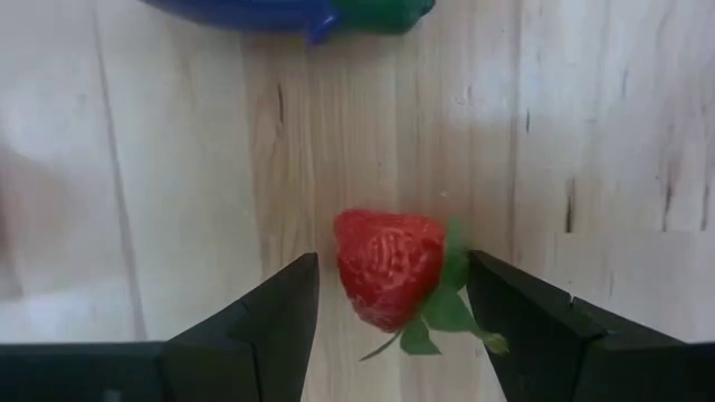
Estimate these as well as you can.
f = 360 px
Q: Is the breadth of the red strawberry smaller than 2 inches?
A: Yes
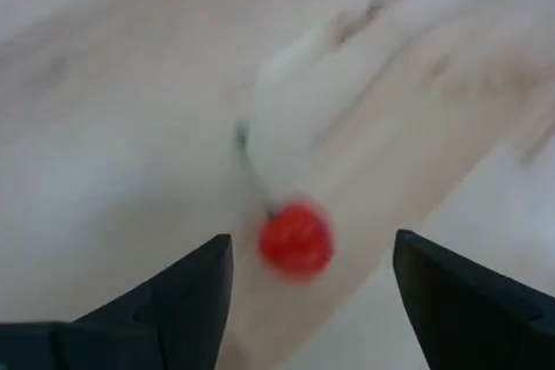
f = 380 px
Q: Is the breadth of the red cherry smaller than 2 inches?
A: Yes
